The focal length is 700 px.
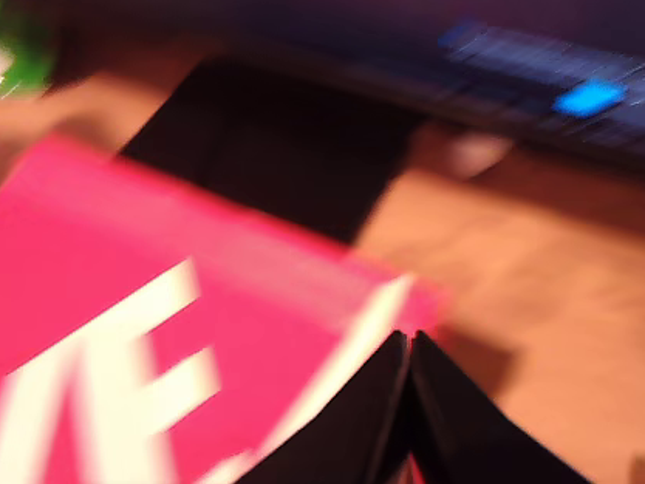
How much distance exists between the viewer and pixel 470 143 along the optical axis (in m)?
0.45

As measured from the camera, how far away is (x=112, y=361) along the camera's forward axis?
29.1cm

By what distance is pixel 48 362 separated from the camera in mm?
295

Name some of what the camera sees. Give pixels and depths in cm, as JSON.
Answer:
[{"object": "lid", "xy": [93, 308], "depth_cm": 30.6}]

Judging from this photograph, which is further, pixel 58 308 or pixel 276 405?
pixel 58 308

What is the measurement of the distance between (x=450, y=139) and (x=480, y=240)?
0.292 feet

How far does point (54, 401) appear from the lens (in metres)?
0.28

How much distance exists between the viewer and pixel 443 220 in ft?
1.48

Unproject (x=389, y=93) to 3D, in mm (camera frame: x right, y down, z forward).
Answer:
(32, -73, 338)

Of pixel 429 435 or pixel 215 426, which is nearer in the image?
pixel 429 435

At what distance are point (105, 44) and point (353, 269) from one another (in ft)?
1.29

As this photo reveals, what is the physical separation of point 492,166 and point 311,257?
0.703ft

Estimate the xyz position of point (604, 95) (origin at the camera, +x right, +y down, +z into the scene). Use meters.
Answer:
(0.118, -0.062, 0.283)

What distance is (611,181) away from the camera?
45.4 cm

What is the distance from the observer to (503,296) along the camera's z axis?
0.41 meters

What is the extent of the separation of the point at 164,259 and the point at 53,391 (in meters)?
0.07

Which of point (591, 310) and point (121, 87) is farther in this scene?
point (121, 87)

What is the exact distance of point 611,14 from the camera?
0.839 feet
